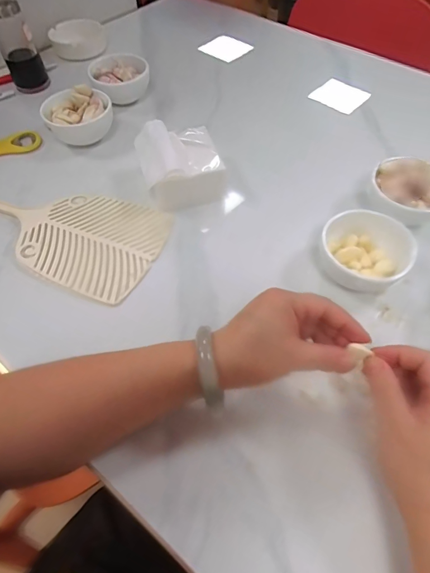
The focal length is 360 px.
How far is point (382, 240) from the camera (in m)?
0.367
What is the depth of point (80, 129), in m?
0.506
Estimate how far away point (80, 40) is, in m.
0.694
